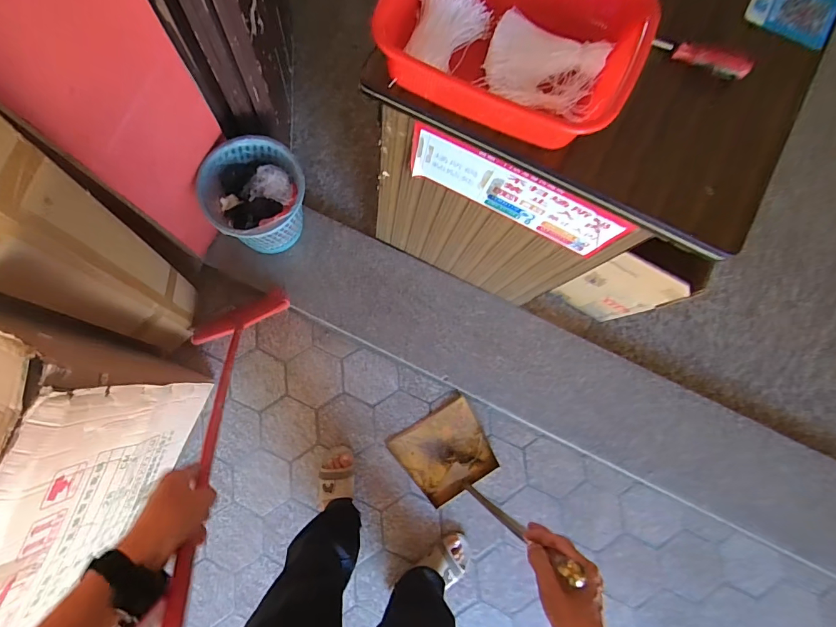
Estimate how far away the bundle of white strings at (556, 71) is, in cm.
58.8
